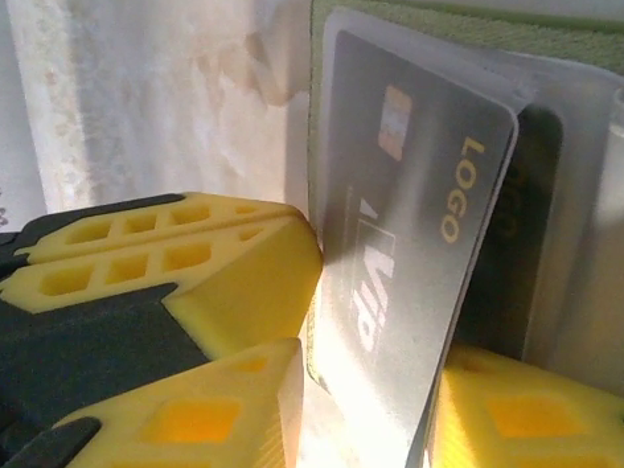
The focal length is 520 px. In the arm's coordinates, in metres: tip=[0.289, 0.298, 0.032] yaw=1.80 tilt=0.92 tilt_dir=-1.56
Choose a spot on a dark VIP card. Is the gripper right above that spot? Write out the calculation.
Dark VIP card: at (417, 152)
Where the gripper would land: (382, 355)
Error right in the image ≈ 0.005 m
Error up in the image ≈ 0.039 m
Image right, in the arm's axes = (cos(yaw), sin(yaw)) = (cos(1.80), sin(1.80)) = (-0.227, 0.974)
Image up, in the arm's axes = (-sin(yaw), cos(yaw)) = (-0.974, -0.227)
Move = error right × image right + error up × image up = 0.005 × (-0.227, 0.974) + 0.039 × (-0.974, -0.227) = (-0.039, -0.004) m
Target = tip + move = (0.289, 0.298) + (-0.039, -0.004) = (0.250, 0.294) m
Length of the move = √((-0.039)² + (-0.004)²) = 0.039 m
Lined up (within 0.02 m)? 0.039 ≥ 0.02, so no
